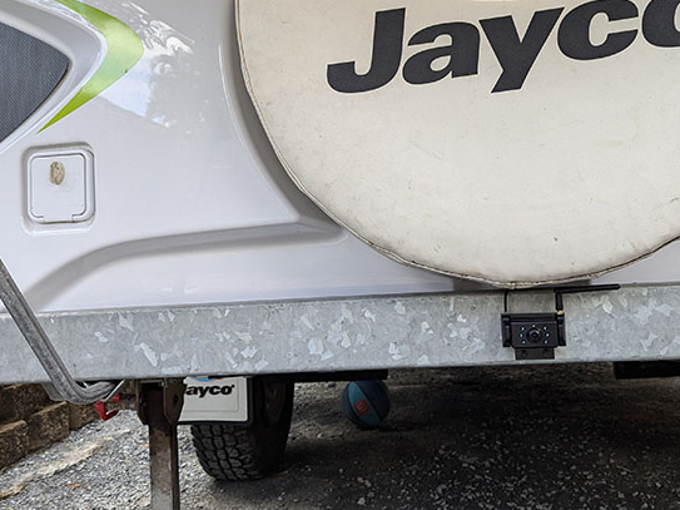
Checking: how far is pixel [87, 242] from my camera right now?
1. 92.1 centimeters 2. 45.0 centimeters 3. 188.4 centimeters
1
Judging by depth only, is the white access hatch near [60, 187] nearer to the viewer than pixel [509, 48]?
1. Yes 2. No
2
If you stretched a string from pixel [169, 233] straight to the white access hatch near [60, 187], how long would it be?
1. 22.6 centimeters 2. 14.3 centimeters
2
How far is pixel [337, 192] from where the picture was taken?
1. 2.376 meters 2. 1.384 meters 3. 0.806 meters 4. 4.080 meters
3
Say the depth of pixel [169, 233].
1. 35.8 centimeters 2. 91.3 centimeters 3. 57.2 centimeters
2
